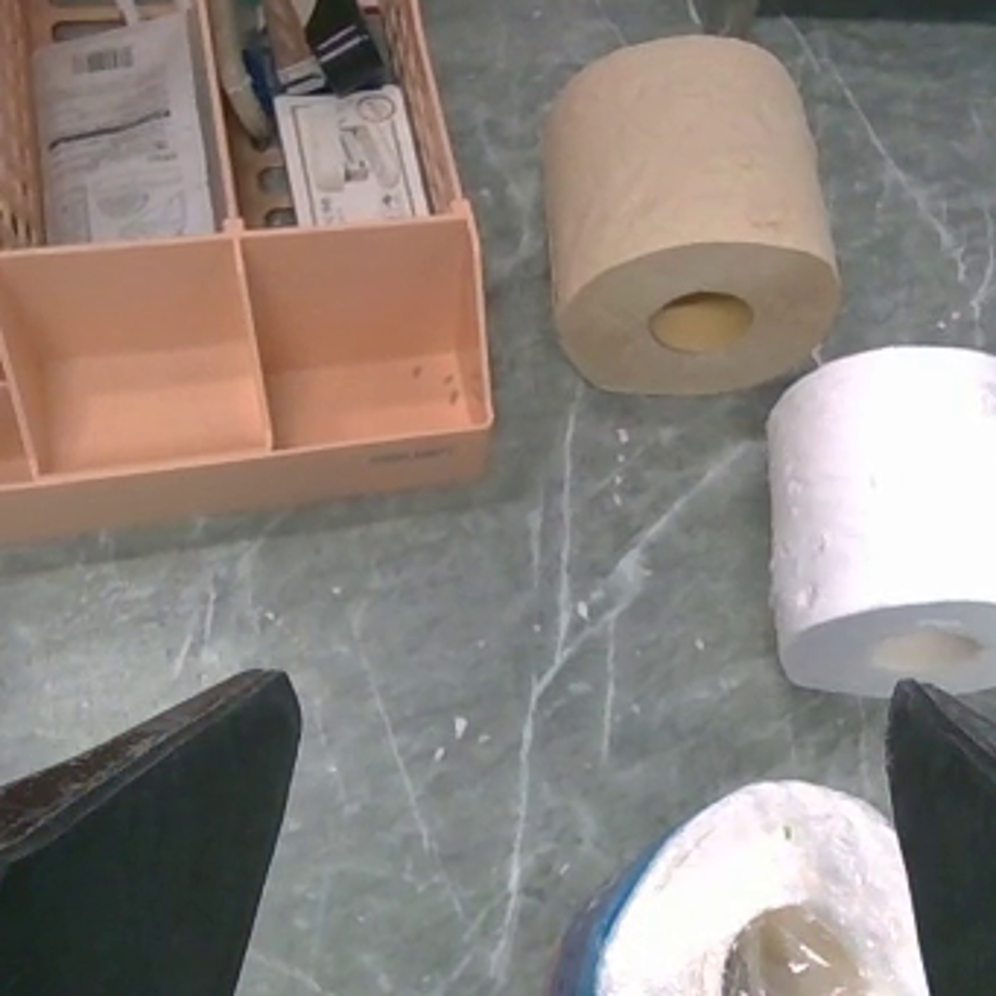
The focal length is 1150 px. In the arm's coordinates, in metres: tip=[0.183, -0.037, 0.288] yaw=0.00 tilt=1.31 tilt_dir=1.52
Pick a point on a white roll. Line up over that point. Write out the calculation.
White roll: at (918, 571)
Where the gripper would land: (496, 947)
Error right in the picture ≈ 0.124 m
Error up in the picture ≈ 0.111 m
Picture right, in the arm's axes = (cos(yaw), sin(yaw)) = (cos(0.00), sin(0.00)) = (1.000, 0.000)
Picture up, in the arm's axes = (-sin(yaw), cos(yaw)) = (0.000, 1.000)
Move = error right × picture right + error up × picture up = 0.124 × (1.000, 0.000) + 0.111 × (0.000, 1.000) = (0.124, 0.111) m
Target = tip + move = (0.183, -0.037) + (0.124, 0.111) = (0.307, 0.074) m
Distance to move = √(0.124² + 0.111²) = 0.166 m
Already lined up (within 0.02 m)? 0.166 ≥ 0.02, so no
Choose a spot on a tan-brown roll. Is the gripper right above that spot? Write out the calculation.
Tan-brown roll: at (684, 205)
Where the gripper would land: (496, 947)
Error right in the picture ≈ 0.046 m
Error up in the picture ≈ 0.250 m
Picture right, in the arm's axes = (cos(yaw), sin(yaw)) = (cos(0.00), sin(0.00)) = (1.000, 0.000)
Picture up, in the arm's axes = (-sin(yaw), cos(yaw)) = (0.000, 1.000)
Move = error right × picture right + error up × picture up = 0.046 × (1.000, 0.000) + 0.250 × (0.000, 1.000) = (0.046, 0.250) m
Target = tip + move = (0.183, -0.037) + (0.046, 0.250) = (0.229, 0.213) m
Distance to move = √(0.046² + 0.250²) = 0.254 m
Lined up (within 0.02 m)? 0.254 ≥ 0.02, so no
